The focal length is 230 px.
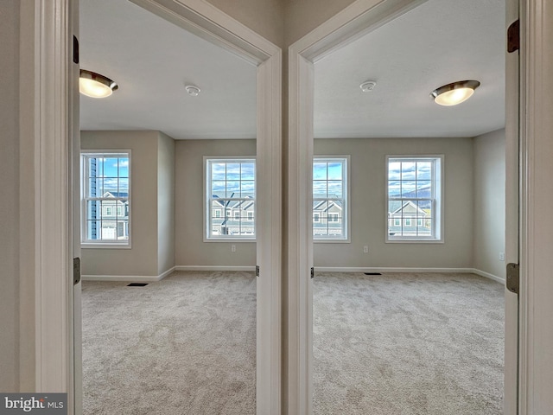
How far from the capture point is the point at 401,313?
282 cm

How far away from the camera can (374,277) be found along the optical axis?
13.8 feet

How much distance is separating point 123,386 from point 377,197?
4.49 meters

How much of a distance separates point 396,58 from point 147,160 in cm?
390

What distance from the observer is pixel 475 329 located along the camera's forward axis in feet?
8.01

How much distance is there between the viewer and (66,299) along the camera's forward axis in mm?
708

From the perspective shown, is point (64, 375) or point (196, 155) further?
point (196, 155)

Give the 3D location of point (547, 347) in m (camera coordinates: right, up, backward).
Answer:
(0.71, -0.37, -0.61)

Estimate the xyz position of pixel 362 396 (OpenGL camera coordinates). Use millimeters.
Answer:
(583, -1281, -1571)

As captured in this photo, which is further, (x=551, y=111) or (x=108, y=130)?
(x=108, y=130)

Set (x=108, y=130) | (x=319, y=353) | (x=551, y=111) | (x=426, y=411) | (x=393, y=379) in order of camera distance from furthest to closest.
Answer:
1. (x=108, y=130)
2. (x=319, y=353)
3. (x=393, y=379)
4. (x=426, y=411)
5. (x=551, y=111)

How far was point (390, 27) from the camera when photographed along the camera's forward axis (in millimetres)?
1661

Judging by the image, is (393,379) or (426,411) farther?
(393,379)

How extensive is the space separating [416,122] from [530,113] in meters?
3.60

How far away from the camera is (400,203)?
4.65 metres

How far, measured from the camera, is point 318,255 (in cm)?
459

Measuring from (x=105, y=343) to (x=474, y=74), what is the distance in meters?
4.42

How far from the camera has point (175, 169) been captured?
464 cm

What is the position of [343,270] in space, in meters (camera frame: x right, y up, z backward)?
(1.32, -1.24, -4.57)

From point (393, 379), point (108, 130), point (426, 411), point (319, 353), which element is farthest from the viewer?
point (108, 130)

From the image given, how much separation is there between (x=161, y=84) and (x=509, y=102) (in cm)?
279

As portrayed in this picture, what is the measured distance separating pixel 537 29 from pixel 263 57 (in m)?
1.01

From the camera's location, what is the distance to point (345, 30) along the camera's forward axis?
3.52 ft
